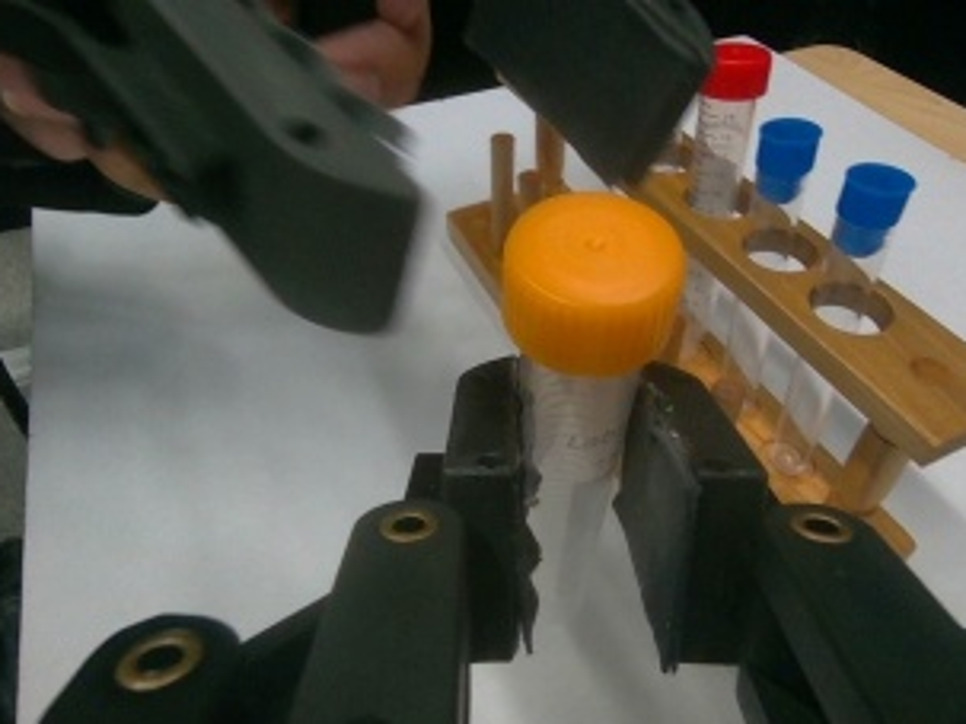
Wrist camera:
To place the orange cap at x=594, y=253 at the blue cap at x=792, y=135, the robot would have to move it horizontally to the right in the image.
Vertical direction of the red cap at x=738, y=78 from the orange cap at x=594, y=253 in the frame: up
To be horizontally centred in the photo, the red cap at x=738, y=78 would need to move left.
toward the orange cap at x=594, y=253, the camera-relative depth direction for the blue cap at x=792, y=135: closer
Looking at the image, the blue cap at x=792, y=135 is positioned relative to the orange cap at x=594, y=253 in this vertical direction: up.
